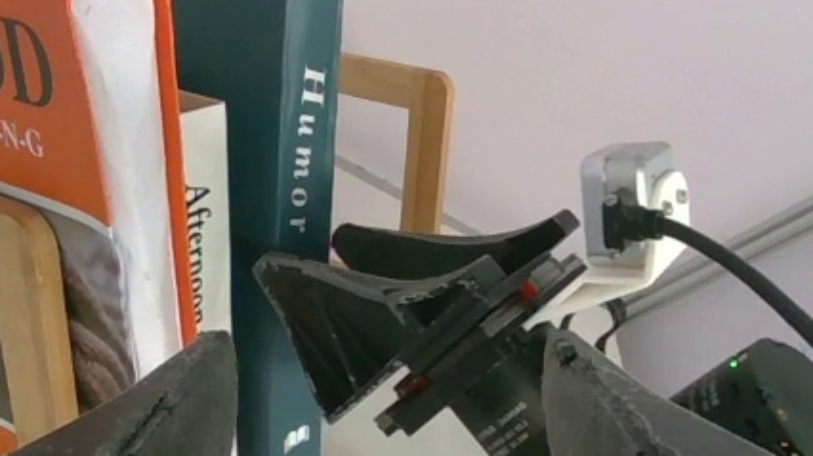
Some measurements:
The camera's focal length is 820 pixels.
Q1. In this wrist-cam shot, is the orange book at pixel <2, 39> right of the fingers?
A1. No.

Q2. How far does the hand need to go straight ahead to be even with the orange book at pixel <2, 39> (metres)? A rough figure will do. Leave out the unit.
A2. 0.16

